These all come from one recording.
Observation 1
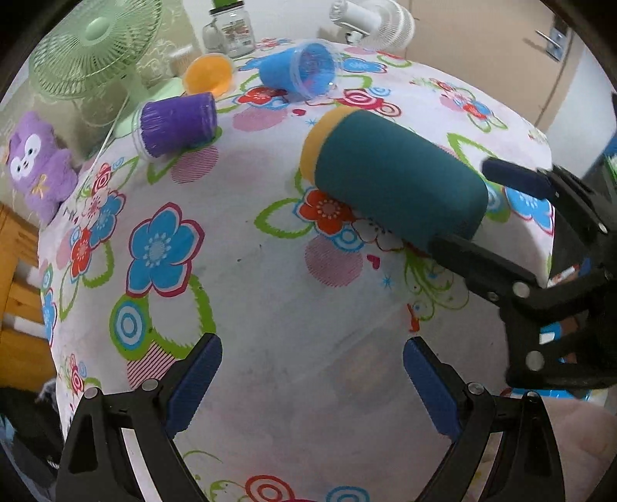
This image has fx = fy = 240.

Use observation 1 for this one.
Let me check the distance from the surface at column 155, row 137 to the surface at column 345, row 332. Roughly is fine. approx. 243 millimeters
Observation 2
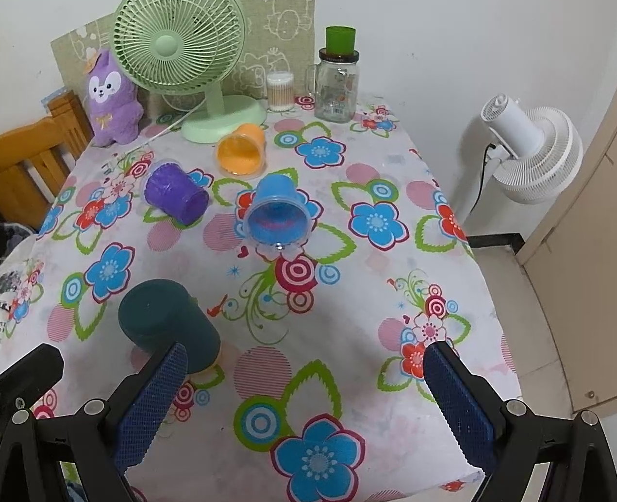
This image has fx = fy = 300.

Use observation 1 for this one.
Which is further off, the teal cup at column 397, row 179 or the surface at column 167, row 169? the surface at column 167, row 169
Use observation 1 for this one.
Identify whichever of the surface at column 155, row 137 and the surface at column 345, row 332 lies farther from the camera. the surface at column 155, row 137
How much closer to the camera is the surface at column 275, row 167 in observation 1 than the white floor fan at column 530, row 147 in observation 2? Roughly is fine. 355 millimeters
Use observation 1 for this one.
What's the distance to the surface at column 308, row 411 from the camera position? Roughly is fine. approx. 119 millimeters
